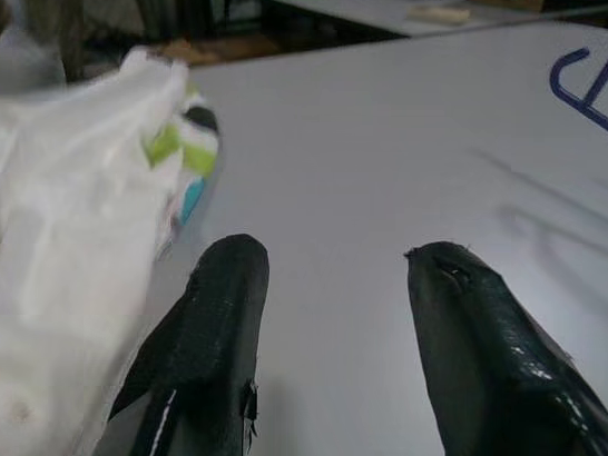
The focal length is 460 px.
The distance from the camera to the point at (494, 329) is 66 millimetres.
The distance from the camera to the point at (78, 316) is 217 millimetres.
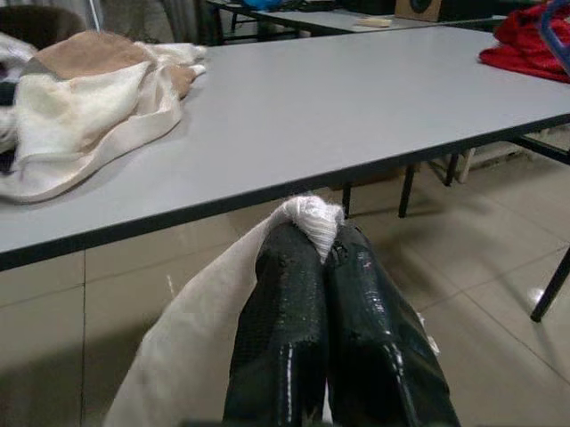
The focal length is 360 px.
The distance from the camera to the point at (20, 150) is 295 millimetres.
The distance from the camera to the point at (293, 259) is 71 millimetres.
